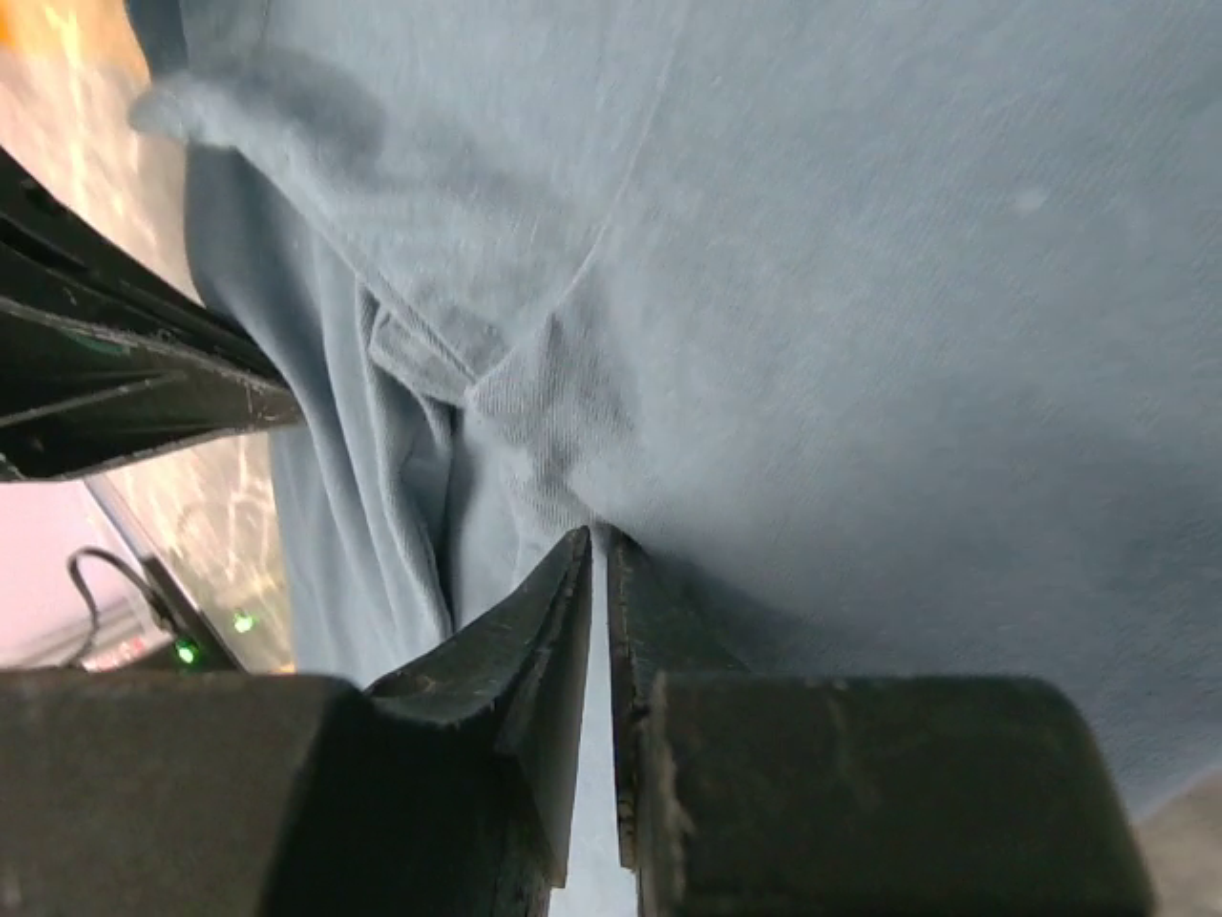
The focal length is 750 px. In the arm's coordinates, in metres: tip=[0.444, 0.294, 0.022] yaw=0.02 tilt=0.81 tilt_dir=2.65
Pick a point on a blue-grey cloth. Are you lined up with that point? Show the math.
Blue-grey cloth: pixel (821, 295)
Going straight down, the gripper lands at: (599, 547)
Gap right in the image ≈ 0.039 m
Gap up in the image ≈ 0.058 m
Image right, in the arm's axes = (cos(yaw), sin(yaw)) = (cos(0.02), sin(0.02)) = (1.000, 0.020)
Image up, in the arm's axes = (-sin(yaw), cos(yaw)) = (-0.020, 1.000)
Move = gap right × image right + gap up × image up = 0.039 × (1.000, 0.020) + 0.058 × (-0.020, 1.000) = (0.038, 0.059) m
New position = tip + move = (0.444, 0.294) + (0.038, 0.059) = (0.482, 0.353) m
Distance to move = √(0.038² + 0.059²) = 0.070 m
Lined up (within 0.02 m)? 0.070 ≥ 0.02, so no
